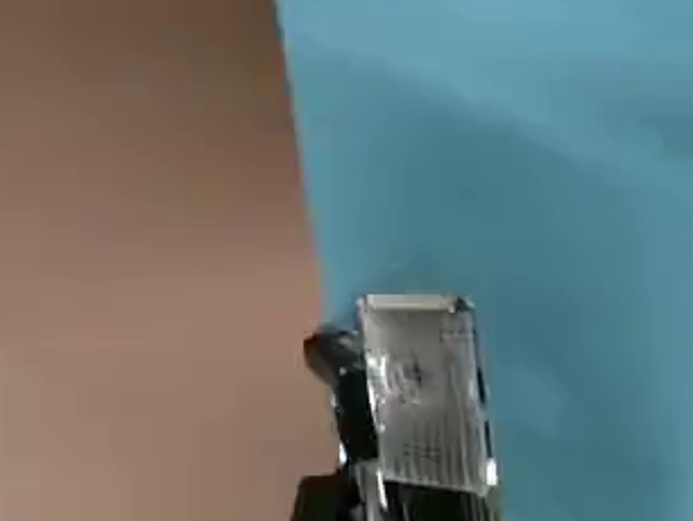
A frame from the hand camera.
What's the camera's distance to the clip at (424, 388) in centimetres?
Answer:
15.4
Camera-to-spot at pixel (257, 293) range in centimetres?
Answer:
33.9
What's the camera depth reading for the spot at pixel (211, 57) in centimetres?
Answer:
32.0
How much extra depth does the spot at pixel (130, 340) have over the spot at pixel (567, 223) in centimetres?
Answer:
18.5
From this vantage point, how far off is the spot at pixel (189, 494) in centimetres?
Answer:
35.8
Going by depth from the camera, is the spot at pixel (666, 107) the nearer one relative to the spot at pixel (182, 257)? Write 1 for yes and 0 for no.
Answer:
1
